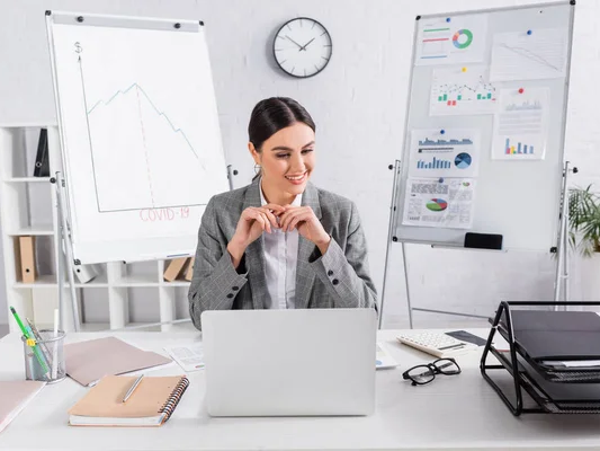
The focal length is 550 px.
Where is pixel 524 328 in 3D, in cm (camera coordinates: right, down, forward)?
(39, 18, 96)

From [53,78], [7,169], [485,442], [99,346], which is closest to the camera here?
[485,442]

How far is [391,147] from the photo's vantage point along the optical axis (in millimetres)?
3211

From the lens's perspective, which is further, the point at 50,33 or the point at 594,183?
the point at 594,183

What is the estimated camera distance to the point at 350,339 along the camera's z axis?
0.81 meters

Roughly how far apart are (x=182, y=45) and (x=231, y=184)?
58cm

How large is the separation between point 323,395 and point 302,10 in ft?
8.92

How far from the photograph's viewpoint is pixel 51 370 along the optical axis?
38.9 inches

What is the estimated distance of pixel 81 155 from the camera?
6.19 ft

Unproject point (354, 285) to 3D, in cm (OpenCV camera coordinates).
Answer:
(12, 14, 125)

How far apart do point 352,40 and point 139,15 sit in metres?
1.22

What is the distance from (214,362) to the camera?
0.82m

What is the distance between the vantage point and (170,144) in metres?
2.05

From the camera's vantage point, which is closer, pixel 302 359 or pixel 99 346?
pixel 302 359

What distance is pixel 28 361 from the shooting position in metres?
0.99

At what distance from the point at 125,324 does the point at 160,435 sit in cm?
267

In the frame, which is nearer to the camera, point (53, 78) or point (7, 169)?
point (53, 78)

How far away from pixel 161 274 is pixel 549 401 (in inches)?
101

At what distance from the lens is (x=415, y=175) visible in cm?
228

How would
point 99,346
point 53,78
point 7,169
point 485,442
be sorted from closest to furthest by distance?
1. point 485,442
2. point 99,346
3. point 53,78
4. point 7,169

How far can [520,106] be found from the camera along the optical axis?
2105 mm

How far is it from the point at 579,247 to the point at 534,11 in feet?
5.22

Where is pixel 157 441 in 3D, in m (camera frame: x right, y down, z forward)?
(-0.20, 0.30, 0.77)
